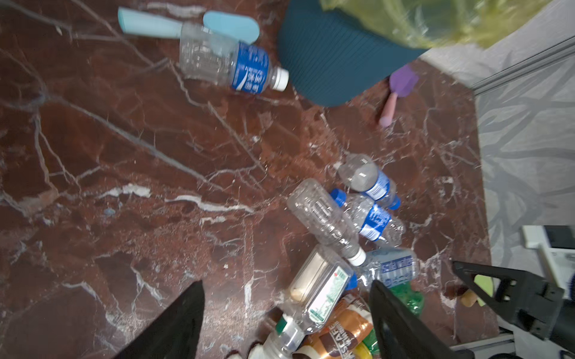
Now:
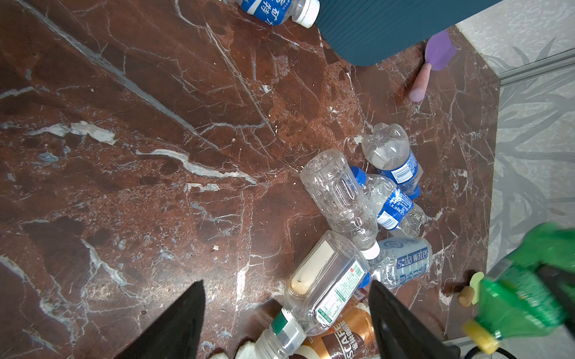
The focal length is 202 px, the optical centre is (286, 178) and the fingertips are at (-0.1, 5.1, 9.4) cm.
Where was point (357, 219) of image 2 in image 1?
[336, 231]
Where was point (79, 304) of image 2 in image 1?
[130, 315]
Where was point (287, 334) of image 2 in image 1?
[288, 334]
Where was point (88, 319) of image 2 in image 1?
[137, 326]
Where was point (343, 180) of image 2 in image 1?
[319, 202]
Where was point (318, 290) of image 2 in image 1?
[310, 294]
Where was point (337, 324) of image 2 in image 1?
[331, 324]
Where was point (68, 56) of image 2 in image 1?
[120, 143]
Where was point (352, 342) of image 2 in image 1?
[345, 339]
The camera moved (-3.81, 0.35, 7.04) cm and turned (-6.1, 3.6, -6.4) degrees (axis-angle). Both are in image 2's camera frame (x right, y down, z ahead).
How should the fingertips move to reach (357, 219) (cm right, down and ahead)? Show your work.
Same point in image 1: (336, 231)
Lens distortion: small
Corrected for the turn = (336, 231) rotated by (6.1, -3.6, 6.4) degrees = (317, 212)
Shift in x = 317 - 357 = -40 px
Pixels from centre = 317 - 286 = 31 px
Depth = (focal length · move right - pixels from centre · move ahead) / shift = (202 · (-3.81) - 31 · 7.04) / (-40) = (-769.62 - 218.24) / (-40) = -987.86 / (-40) = 24.7 cm
Right of the camera ≈ 8.7 cm
Down from the camera ≈ 4.7 cm
Offset = (right, down, depth) - fingertips = (8.7, 4.7, 24.7) - (-0.1, 5.1, 9.4) = (8.8, -0.4, 15.3) cm
Would the fingertips close on that exact spot? no
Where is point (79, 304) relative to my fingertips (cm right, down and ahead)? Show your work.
Same point in image 1: (130, 315)
Lens distortion: small, but non-square pixels can throw off triangulation
Estimated depth ≈ 17.8 cm
Right of the camera ≈ -18.3 cm
Down from the camera ≈ 10.4 cm
Offset = (right, down, depth) - fingertips = (-18.3, 10.4, 17.8) - (-0.1, 5.1, 9.4) = (-18.2, 5.3, 8.4) cm
Would the fingertips close on that exact spot? no
